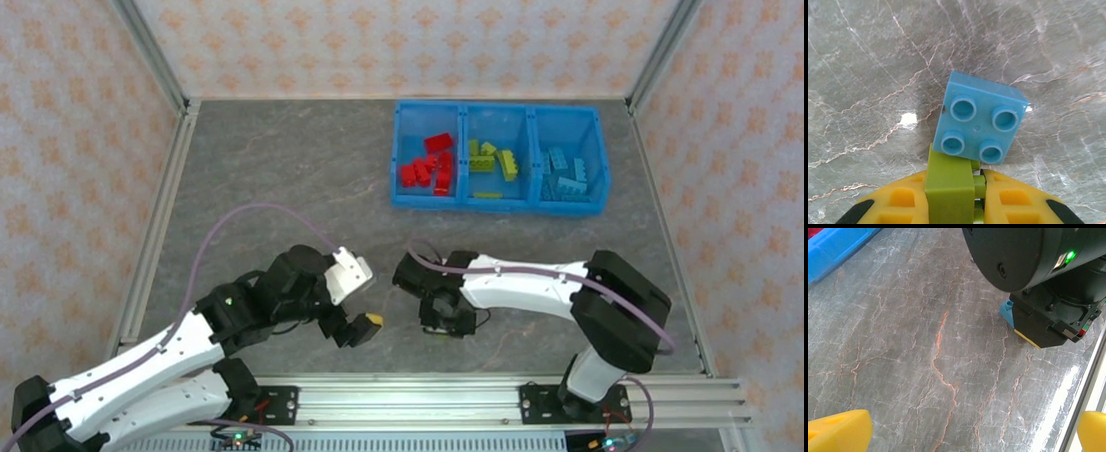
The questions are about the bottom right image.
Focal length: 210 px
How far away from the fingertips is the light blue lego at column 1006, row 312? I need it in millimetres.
approximately 192 mm
